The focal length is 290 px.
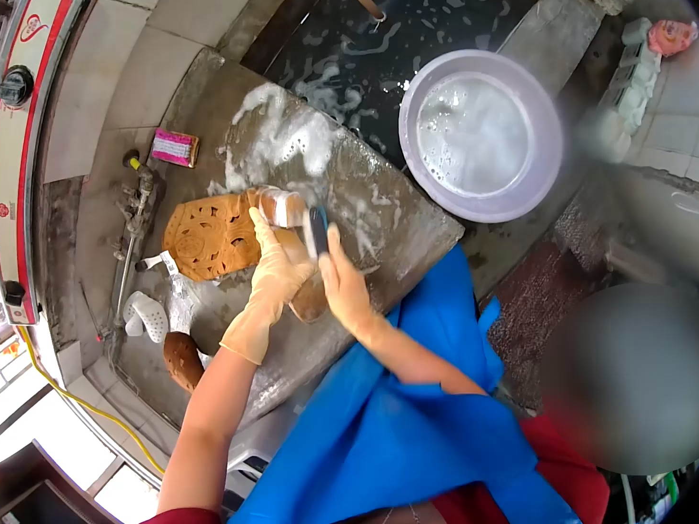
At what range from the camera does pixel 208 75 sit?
1.416 feet

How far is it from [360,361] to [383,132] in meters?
0.460

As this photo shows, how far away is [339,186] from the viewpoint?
0.480m

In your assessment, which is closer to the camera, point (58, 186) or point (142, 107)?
point (58, 186)

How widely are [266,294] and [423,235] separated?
0.855ft

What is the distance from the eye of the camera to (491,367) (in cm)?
47.7

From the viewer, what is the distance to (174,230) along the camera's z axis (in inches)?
20.96

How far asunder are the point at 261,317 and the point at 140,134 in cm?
45.0

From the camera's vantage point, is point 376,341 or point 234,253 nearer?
point 376,341

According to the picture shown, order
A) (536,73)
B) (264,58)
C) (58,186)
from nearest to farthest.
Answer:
1. (58,186)
2. (536,73)
3. (264,58)

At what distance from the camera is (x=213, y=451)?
0.266m

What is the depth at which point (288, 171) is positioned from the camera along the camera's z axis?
485 mm

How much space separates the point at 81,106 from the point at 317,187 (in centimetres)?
41.6

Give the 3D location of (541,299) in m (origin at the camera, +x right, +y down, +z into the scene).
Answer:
(0.931, 0.195, 1.188)

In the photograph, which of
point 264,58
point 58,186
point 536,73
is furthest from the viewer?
point 264,58

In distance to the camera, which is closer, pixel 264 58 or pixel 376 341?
pixel 376 341

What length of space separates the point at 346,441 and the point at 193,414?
189 mm

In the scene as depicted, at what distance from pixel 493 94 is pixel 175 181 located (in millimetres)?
649

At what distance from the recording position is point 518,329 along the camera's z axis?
4.083 feet

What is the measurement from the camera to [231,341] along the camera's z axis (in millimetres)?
356

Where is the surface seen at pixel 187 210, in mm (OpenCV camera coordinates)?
(-330, -103, 527)

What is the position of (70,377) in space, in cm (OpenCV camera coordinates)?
(-96.3, 44.8, 61.9)

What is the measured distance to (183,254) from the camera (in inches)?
21.53
